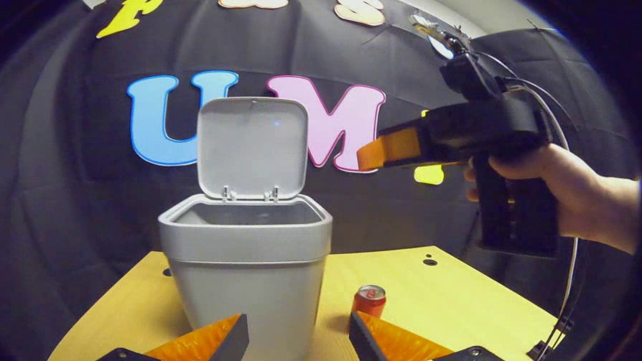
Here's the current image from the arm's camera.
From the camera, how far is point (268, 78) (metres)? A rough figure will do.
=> 0.59 m.
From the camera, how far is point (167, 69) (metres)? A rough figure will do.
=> 0.50 m.
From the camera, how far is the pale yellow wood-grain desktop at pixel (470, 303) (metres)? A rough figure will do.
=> 0.45 m.
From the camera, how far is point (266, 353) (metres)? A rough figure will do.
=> 0.25 m.
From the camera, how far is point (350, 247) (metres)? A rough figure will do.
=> 0.77 m.
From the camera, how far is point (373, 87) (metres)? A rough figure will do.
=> 0.67 m.
